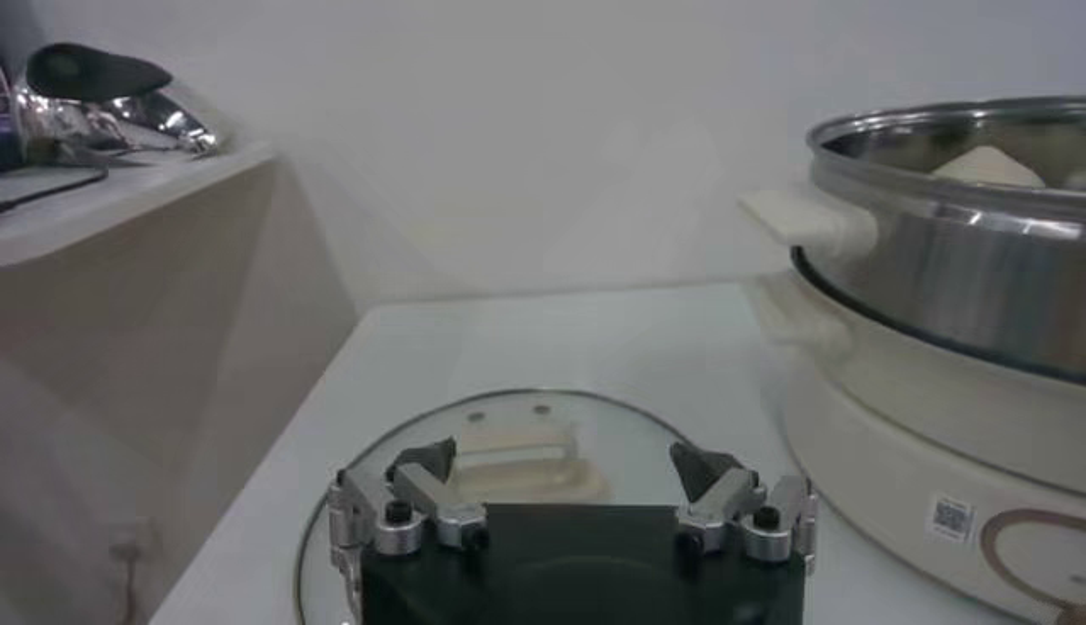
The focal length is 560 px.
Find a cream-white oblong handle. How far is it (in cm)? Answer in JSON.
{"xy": [801, 216], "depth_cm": 29.3}
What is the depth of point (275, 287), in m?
0.72
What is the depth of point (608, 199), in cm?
64.5
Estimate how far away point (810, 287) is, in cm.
32.9
